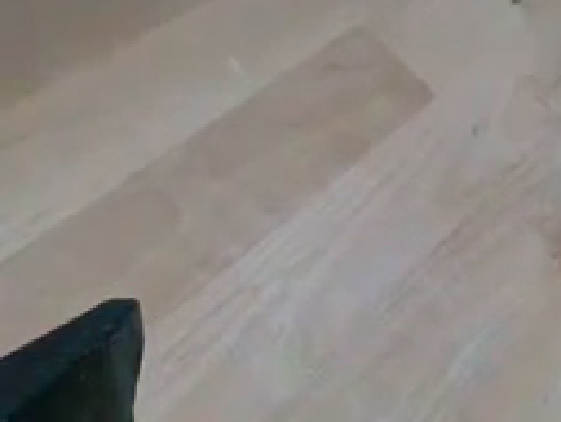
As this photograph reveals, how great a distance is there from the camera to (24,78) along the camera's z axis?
0.307 m

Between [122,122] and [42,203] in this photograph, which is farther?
[122,122]

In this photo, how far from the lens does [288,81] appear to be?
0.346 m

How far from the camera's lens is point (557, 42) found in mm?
417

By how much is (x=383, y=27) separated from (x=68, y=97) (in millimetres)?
151

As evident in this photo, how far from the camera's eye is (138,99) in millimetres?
318

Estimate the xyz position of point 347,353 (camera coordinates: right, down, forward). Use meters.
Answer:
(0.024, 0.049, 0.293)

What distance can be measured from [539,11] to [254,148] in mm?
193

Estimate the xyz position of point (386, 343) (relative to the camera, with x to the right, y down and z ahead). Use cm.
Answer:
(3.8, 4.7, 29.9)

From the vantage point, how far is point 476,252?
333 millimetres

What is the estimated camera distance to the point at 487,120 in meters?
0.372

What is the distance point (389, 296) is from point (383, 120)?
82 mm

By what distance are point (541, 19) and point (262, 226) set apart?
0.693ft

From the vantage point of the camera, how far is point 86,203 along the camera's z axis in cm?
29.0

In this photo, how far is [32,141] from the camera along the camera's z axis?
0.967 ft

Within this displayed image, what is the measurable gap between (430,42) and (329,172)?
0.099m

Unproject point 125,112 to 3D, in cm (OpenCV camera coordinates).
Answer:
(-5.7, -3.7, 31.4)

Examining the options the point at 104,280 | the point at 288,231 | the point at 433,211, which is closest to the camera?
the point at 104,280

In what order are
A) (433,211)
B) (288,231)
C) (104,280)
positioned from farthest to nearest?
(433,211) → (288,231) → (104,280)

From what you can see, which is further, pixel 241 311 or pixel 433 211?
pixel 433 211

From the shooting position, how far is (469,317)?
1.037ft

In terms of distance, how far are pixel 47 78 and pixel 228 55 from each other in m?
0.074
